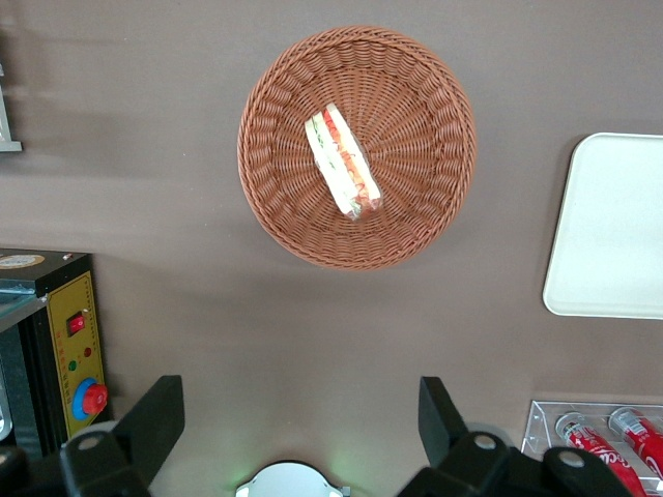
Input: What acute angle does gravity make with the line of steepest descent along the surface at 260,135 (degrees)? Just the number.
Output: 28
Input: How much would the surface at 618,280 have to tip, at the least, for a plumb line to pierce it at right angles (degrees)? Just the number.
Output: 0
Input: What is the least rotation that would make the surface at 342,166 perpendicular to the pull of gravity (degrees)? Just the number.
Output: 41
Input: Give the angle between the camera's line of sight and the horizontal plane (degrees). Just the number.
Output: 74
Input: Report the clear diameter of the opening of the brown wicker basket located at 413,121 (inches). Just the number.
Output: 10.7
